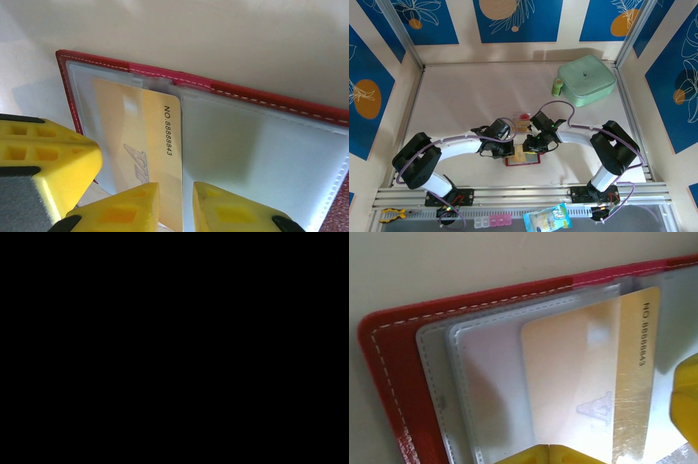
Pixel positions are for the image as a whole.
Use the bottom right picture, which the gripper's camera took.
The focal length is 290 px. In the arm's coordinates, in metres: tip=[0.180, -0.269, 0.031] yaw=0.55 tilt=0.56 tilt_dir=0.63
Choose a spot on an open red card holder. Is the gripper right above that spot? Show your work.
Open red card holder: at (390, 375)
Going straight down, the gripper lands at: (538, 447)
Offset right in the picture ≈ -0.038 m
Offset up in the picture ≈ 0.036 m
Picture right, in the arm's axes = (cos(yaw), sin(yaw)) = (cos(0.55), sin(0.55)) = (0.853, 0.523)
Picture up, in the arm's axes = (-sin(yaw), cos(yaw)) = (-0.523, 0.853)
Move = offset right · picture right + offset up · picture up = -0.038 · (0.853, 0.523) + 0.036 · (-0.523, 0.853) = (-0.051, 0.011) m
Goal = tip + move = (0.180, -0.269) + (-0.051, 0.011) = (0.129, -0.258) m
Length of the move = √((-0.051)² + 0.011²) = 0.052 m
Lined up (within 0.02 m)? 0.052 ≥ 0.02, so no
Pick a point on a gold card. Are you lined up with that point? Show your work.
Gold card: at (582, 382)
Going straight down, the gripper lands at: (538, 447)
Offset right in the picture ≈ 0.017 m
Offset up in the picture ≈ 0.020 m
Picture right, in the arm's axes = (cos(yaw), sin(yaw)) = (cos(0.55), sin(0.55)) = (0.853, 0.523)
Picture up, in the arm's axes = (-sin(yaw), cos(yaw)) = (-0.523, 0.853)
Move = offset right · picture right + offset up · picture up = 0.017 · (0.853, 0.523) + 0.020 · (-0.523, 0.853) = (0.004, 0.026) m
Goal = tip + move = (0.180, -0.269) + (0.004, 0.026) = (0.184, -0.243) m
Length of the move = √(0.004² + 0.026²) = 0.026 m
Lined up (within 0.02 m)? 0.026 ≥ 0.02, so no
